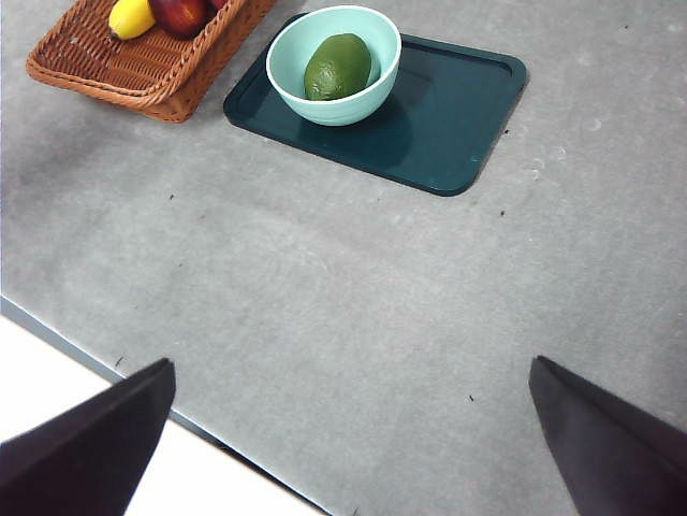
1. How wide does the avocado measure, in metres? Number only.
0.059
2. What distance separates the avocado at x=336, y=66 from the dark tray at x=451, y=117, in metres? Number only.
0.114
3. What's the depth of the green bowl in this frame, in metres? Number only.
0.403
